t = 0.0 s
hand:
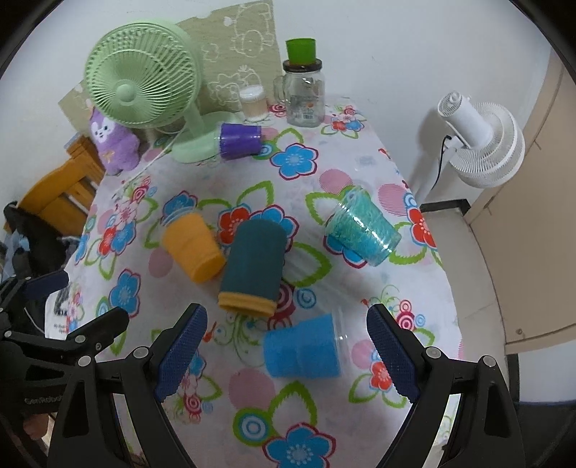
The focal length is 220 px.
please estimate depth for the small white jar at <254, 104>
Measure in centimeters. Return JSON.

{"estimate_cm": 40.5}

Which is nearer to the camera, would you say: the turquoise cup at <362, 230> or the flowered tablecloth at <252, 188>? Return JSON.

{"estimate": "turquoise cup"}

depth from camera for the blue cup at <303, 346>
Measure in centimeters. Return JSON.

{"estimate_cm": 18.5}

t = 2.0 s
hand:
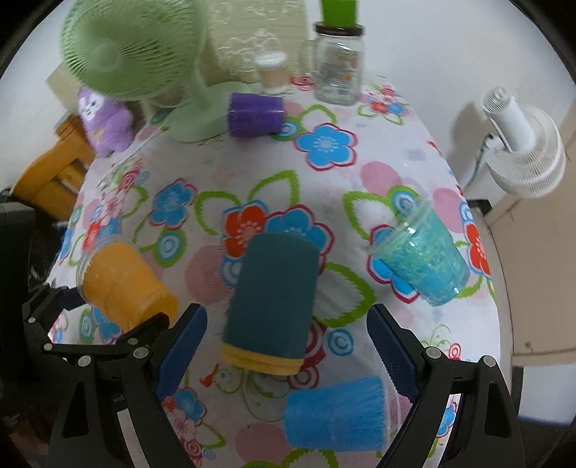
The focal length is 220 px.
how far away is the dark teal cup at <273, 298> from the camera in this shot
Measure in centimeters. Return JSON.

{"estimate_cm": 15.5}

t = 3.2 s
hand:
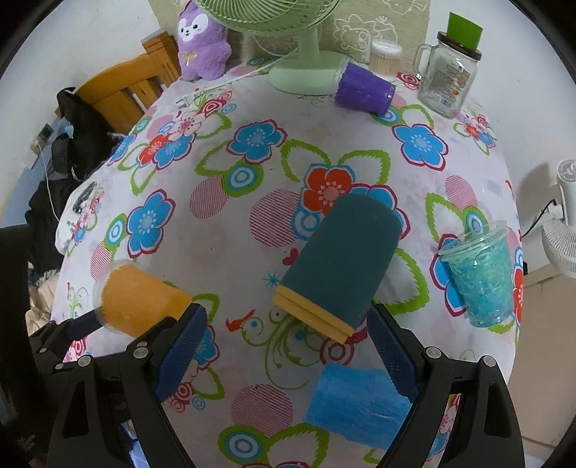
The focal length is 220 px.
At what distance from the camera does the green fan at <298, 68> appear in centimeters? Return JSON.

{"estimate_cm": 28.9}

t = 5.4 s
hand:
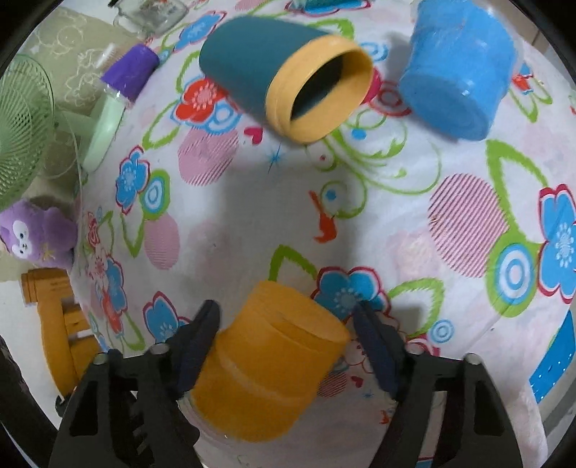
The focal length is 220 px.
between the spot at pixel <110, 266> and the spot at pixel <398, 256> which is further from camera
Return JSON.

{"estimate": "spot at pixel <110, 266>"}

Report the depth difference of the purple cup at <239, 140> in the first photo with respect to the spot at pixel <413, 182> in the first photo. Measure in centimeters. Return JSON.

{"estimate_cm": -47.9}

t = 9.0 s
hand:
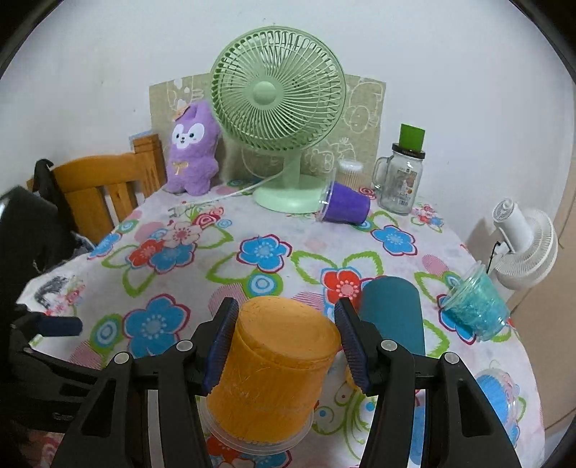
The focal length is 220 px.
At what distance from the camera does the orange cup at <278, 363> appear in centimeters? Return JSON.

{"estimate_cm": 8.1}

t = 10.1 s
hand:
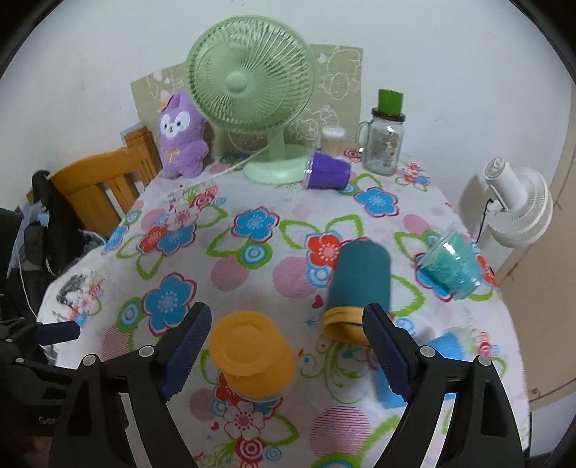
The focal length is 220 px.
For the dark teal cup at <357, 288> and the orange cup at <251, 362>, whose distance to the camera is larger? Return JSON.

{"estimate": "dark teal cup"}

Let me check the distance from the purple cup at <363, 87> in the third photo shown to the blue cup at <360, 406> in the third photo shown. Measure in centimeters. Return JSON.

{"estimate_cm": 32.4}

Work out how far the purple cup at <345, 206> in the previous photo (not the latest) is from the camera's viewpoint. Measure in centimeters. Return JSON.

{"estimate_cm": 34.6}

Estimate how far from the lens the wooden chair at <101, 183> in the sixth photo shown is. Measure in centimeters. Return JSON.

{"estimate_cm": 57.2}

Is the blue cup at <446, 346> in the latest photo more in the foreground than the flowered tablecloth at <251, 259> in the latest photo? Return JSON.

{"estimate": true}

